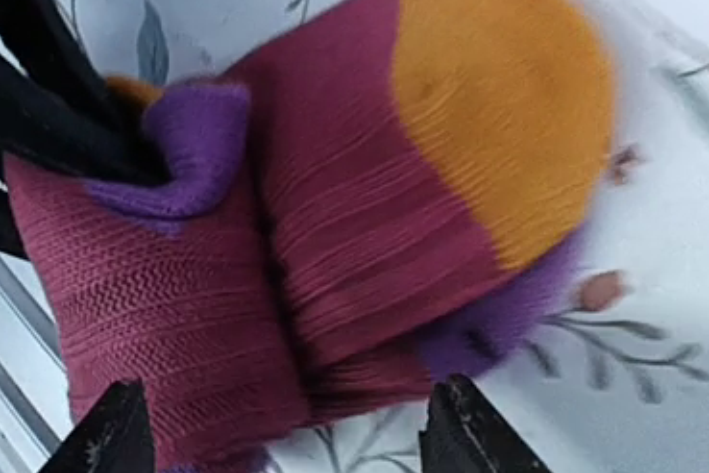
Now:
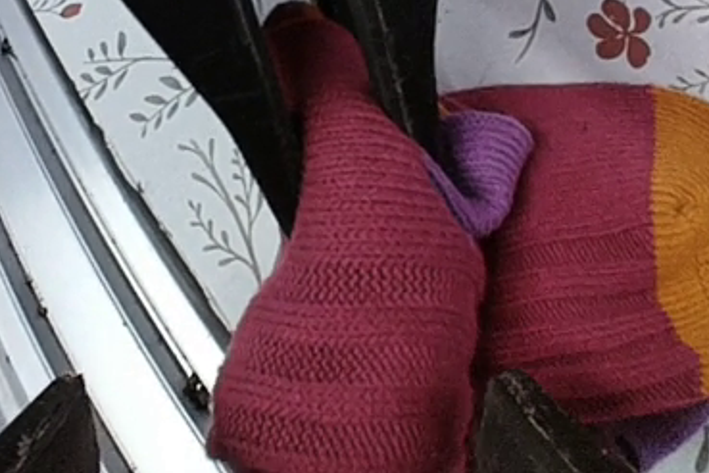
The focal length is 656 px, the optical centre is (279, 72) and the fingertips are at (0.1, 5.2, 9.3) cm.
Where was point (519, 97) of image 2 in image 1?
[267, 54]
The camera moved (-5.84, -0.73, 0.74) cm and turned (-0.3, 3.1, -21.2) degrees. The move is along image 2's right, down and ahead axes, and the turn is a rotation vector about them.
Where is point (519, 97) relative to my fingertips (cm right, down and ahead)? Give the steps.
Match in image 1: (267, 54)
Lens distortion: small
Corrected for the turn = (267, 54) rotated by (0.3, -3.1, 21.2) degrees = (240, 41)
Parallax in x = 240 - 519 = -279 px
Pixels from centre = 240 - 279 = -39 px
Depth = (focal length * move right - pixels from centre * move ahead) / parallax = (656 * (-5.84) - (-39) * 0.74) / (-279) = (-3831.04 - (-28.86)) / (-279) = -3802.18 / (-279) = 13.6 cm
Right of the camera ≈ 5.2 cm
Down from the camera ≈ 0.5 cm
From the fingertips = (right, down, depth) - fingertips = (5.2, 0.5, 13.6) - (0.1, 5.2, 9.3) = (5.1, -4.7, 4.3) cm
Would the fingertips close on that exact spot? no
